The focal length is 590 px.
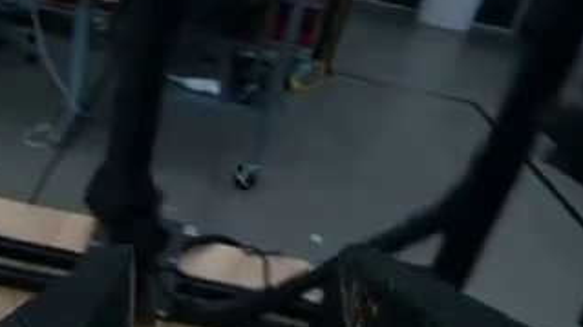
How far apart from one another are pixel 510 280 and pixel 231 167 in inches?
55.42

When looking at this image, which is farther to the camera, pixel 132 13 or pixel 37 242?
pixel 37 242

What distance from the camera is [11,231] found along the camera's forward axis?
0.773 m

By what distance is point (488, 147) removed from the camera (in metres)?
0.641

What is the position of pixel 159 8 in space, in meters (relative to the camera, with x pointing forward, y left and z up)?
(0.545, 0.124, 0.146)

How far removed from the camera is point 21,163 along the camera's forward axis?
2594mm

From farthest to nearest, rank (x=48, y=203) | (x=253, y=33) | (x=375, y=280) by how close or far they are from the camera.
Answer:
(x=253, y=33), (x=48, y=203), (x=375, y=280)

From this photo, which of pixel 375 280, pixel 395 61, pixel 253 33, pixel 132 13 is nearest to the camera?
pixel 375 280

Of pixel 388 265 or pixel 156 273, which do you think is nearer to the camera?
pixel 388 265

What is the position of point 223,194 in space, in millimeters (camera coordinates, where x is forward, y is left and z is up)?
(2804, 329, -148)

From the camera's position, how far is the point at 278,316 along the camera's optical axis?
28.88 inches

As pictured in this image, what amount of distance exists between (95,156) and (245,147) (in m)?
0.868

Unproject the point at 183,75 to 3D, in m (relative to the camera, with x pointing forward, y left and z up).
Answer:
(3.210, 0.597, 0.481)

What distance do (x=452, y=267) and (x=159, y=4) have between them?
0.420 metres

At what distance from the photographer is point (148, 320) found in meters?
0.696

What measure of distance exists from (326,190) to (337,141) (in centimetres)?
70.0

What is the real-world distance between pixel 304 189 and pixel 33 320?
301.2 centimetres

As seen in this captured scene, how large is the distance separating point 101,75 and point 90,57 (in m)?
0.268

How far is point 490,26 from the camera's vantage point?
6370mm

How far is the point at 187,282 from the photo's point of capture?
747 millimetres

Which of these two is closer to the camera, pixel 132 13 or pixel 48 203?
pixel 132 13

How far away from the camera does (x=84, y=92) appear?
10.454 feet

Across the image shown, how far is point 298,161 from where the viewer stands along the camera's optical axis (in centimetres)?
334.0
